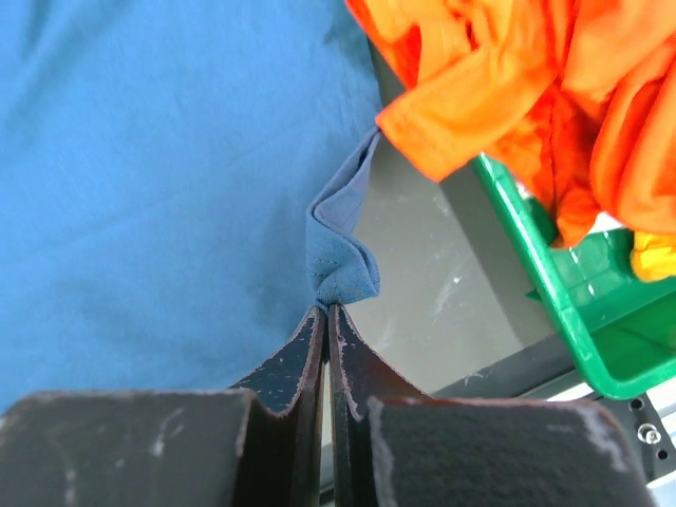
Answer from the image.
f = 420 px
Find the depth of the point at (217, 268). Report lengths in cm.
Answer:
29.6
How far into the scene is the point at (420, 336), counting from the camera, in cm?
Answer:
29.4
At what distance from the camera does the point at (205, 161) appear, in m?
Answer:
0.290
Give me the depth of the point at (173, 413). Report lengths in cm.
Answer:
3.2
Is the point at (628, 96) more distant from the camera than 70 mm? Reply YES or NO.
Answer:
YES
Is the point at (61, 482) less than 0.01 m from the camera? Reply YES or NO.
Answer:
NO
